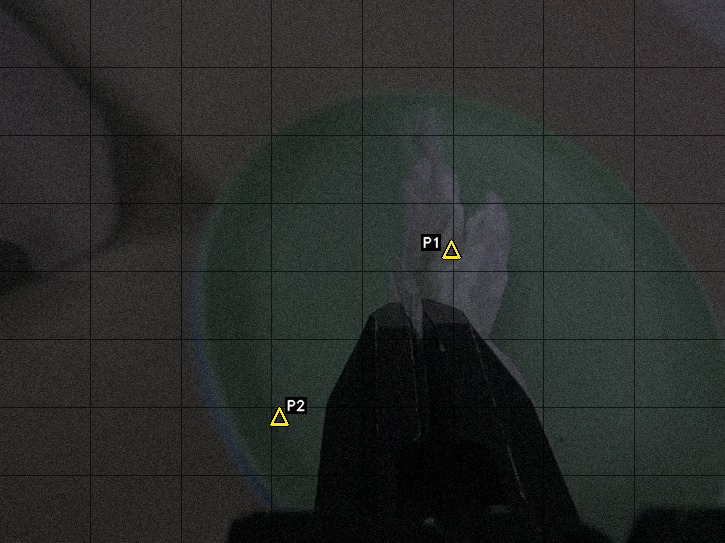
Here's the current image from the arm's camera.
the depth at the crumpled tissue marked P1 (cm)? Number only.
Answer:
11.8
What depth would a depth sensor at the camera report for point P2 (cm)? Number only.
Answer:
13.3
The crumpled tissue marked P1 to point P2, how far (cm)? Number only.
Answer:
7.0
